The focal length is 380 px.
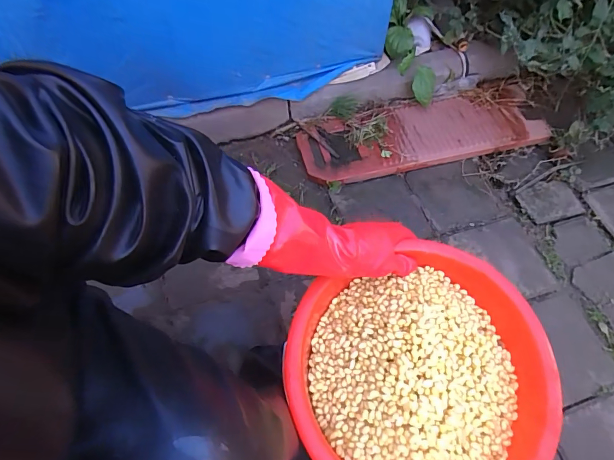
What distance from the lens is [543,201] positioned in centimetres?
90.2

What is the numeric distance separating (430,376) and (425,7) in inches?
35.70

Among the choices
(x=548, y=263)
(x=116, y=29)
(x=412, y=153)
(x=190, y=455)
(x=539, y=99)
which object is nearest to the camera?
(x=190, y=455)

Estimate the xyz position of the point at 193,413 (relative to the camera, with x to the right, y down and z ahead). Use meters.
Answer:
(-0.083, 0.136, 0.285)

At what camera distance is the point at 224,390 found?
32.0cm

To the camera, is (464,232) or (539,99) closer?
(464,232)

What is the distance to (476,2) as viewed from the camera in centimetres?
102.0

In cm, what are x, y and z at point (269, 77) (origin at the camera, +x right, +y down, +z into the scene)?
(-8.7, -36.2, 91.2)

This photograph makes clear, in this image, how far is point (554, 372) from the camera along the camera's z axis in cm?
44.9

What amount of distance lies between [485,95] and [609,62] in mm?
270

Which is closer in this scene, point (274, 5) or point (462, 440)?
point (462, 440)

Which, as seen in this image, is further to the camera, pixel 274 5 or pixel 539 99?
pixel 539 99

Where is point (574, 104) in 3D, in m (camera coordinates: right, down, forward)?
(0.728, -0.342, 1.005)

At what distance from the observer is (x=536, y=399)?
0.457m

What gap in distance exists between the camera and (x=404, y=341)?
0.455 metres

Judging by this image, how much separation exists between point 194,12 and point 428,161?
619 mm

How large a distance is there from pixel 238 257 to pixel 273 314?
396 millimetres

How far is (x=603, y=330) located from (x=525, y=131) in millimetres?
520

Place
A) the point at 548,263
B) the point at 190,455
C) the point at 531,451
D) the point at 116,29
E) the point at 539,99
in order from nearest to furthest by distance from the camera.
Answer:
the point at 190,455, the point at 531,451, the point at 116,29, the point at 548,263, the point at 539,99

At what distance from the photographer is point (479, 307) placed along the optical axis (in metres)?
0.542

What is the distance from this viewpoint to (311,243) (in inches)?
17.13

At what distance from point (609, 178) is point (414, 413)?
0.889 meters

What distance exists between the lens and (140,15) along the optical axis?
2.464 feet
